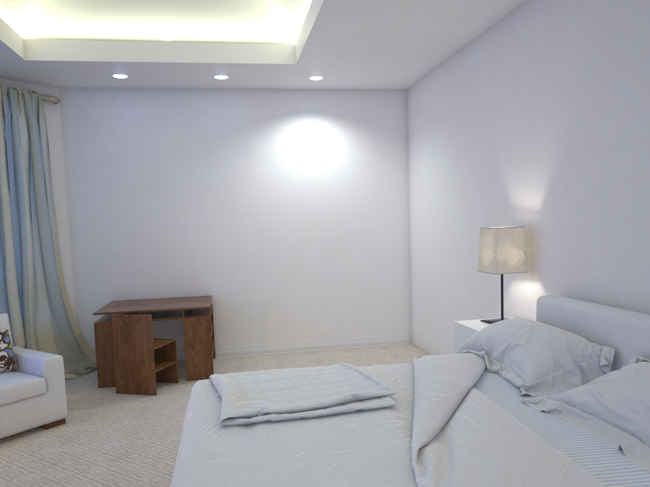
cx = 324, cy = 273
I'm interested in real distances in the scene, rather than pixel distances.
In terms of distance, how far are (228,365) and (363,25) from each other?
302 cm

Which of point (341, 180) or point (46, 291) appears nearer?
point (46, 291)

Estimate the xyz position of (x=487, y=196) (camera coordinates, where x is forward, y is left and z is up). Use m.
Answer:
(3.91, -1.13, 0.53)

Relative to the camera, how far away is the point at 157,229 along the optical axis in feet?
16.9

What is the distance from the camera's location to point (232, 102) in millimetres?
5185

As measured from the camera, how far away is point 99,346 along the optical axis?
4.43 meters

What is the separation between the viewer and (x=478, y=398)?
215 cm

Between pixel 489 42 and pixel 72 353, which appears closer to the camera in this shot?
pixel 489 42

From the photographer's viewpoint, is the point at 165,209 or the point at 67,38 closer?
the point at 67,38

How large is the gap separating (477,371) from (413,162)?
10.5 ft

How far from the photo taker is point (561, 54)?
298cm

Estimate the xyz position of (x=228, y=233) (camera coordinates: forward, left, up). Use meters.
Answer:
(5.28, 0.91, 0.38)

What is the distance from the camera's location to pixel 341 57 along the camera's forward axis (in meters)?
4.30

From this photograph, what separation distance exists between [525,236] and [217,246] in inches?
114

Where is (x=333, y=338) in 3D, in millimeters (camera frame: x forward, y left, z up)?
(5540, -84, -644)

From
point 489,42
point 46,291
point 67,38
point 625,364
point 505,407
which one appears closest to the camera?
point 505,407

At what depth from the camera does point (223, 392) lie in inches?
87.7

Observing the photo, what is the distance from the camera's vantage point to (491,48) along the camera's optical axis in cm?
374

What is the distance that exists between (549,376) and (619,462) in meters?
0.75

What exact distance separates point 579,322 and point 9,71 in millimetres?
4417

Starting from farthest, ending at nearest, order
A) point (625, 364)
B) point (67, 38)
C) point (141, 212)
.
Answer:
1. point (141, 212)
2. point (67, 38)
3. point (625, 364)

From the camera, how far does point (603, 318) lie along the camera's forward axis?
2495 mm

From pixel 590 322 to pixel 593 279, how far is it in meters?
0.33
